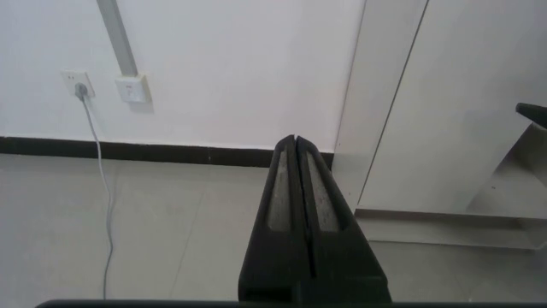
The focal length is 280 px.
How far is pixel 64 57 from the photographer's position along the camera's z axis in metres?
0.610

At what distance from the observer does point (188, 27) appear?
56.7 centimetres

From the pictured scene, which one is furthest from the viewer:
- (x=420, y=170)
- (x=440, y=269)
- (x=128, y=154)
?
(x=128, y=154)

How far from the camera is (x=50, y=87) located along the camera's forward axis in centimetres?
65.2

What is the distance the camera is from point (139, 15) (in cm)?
55.6

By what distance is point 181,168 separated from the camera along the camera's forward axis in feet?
2.460

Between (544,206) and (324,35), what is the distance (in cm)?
55.4

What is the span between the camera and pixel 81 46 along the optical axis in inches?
23.38

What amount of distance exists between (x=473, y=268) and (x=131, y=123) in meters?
0.874

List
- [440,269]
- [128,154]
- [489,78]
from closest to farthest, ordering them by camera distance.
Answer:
[489,78]
[440,269]
[128,154]

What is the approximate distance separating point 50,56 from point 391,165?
738mm

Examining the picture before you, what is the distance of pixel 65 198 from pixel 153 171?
0.700 feet

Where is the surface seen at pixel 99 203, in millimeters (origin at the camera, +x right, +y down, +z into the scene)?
(-422, 115, 681)

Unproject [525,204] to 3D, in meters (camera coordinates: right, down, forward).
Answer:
(0.507, 0.096, 0.553)

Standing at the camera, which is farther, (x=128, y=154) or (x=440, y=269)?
(x=128, y=154)

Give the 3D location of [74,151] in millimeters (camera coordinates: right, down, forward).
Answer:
(-533, -13, 751)

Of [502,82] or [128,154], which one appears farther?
[128,154]

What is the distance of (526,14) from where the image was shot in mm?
324

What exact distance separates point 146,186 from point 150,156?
88mm

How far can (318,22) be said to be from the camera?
1.816 ft

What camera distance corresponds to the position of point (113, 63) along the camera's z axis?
0.612 m

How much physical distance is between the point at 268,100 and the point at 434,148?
1.182 feet

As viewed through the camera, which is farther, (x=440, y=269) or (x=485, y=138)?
(x=440, y=269)
